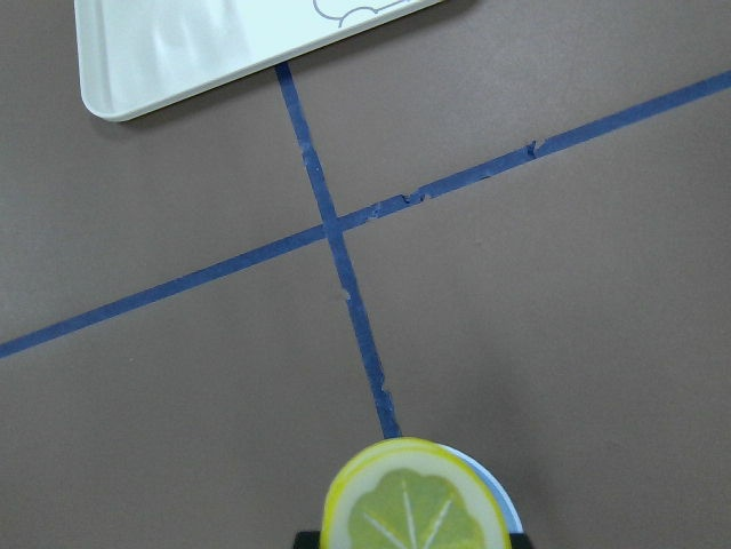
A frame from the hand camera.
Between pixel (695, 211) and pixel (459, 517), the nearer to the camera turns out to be pixel (459, 517).
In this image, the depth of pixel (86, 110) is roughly 401 millimeters.
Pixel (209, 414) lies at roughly 319 millimeters from the camera.
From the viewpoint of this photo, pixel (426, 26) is 352 millimeters away.
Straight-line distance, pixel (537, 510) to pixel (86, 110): 409 millimeters.
